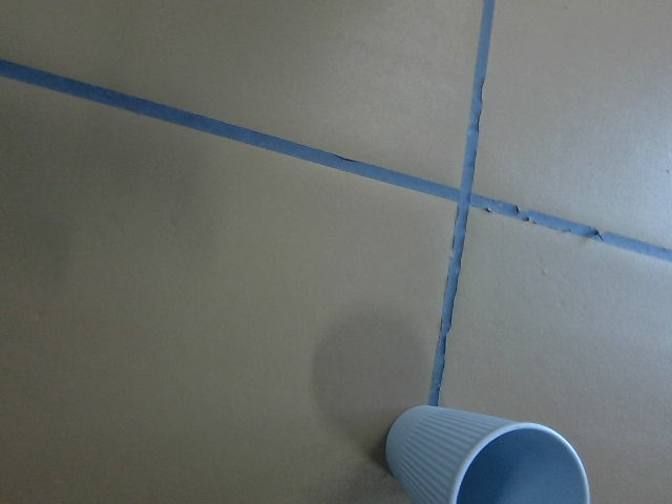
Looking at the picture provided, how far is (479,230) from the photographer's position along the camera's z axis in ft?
1.213

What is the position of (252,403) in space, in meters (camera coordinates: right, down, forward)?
(-0.053, 0.094, 0.309)

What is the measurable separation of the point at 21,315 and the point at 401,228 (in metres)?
0.242

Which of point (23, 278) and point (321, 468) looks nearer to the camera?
point (23, 278)

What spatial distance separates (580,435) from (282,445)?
9.38 inches

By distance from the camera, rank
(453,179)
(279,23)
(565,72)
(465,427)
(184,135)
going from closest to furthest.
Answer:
(465,427)
(184,135)
(279,23)
(453,179)
(565,72)

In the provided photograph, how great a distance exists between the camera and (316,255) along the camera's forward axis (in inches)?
12.95

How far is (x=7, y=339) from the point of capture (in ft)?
0.888

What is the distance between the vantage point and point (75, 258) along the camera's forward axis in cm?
28.4

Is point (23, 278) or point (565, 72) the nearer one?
point (23, 278)

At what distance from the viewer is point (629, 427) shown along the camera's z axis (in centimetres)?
40.0

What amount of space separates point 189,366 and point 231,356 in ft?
0.084

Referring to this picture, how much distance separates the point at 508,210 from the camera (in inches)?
14.93

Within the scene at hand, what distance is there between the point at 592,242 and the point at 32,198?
1.331 ft

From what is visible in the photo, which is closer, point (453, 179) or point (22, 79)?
point (22, 79)

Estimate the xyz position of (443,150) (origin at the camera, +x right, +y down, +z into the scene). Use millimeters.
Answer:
(80, -78, 365)

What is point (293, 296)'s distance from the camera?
1.057 feet

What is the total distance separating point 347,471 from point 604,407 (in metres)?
0.221

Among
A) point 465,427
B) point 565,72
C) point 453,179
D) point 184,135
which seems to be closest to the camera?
point 465,427

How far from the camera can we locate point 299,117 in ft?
1.091

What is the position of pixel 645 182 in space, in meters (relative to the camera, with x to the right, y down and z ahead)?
(0.270, -0.064, 0.426)

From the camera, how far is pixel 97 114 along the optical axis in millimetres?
294

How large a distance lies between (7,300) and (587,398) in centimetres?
41.1
